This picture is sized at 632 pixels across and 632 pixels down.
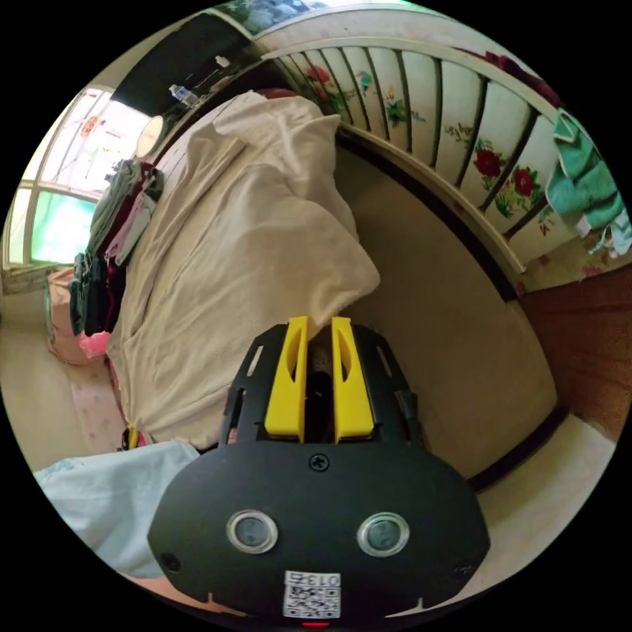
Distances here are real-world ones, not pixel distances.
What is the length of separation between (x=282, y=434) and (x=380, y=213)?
112.4 centimetres

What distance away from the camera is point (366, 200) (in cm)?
93.2

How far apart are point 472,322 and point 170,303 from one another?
1.144 meters

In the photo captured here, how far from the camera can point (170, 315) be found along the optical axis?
287 mm

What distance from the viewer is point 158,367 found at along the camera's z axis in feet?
0.994

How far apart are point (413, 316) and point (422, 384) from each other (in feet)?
1.121

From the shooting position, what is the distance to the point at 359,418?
62 mm

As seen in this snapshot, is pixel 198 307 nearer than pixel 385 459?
No

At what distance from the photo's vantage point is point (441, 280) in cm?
78.7

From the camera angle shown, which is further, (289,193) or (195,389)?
(195,389)

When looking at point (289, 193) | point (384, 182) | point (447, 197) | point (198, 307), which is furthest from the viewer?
point (384, 182)

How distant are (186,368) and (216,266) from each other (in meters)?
0.185

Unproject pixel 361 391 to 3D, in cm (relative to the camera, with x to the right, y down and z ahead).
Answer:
(1.8, 3.0, 7.1)

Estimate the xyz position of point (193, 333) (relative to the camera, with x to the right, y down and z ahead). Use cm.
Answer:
(-19.9, 2.2, 25.5)

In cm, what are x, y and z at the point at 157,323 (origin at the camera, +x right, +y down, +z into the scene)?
(-35.5, 0.8, 31.4)

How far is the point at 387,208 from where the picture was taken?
88.8cm

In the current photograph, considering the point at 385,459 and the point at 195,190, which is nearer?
the point at 385,459

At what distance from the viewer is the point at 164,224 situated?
0.304m

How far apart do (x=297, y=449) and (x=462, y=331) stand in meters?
1.003

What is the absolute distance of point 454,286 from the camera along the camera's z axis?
76.1 centimetres

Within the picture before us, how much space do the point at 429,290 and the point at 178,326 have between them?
0.985 m

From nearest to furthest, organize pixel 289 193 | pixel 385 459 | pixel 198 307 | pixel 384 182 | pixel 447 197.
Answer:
pixel 385 459 < pixel 289 193 < pixel 198 307 < pixel 447 197 < pixel 384 182

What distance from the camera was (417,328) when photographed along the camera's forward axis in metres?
0.825
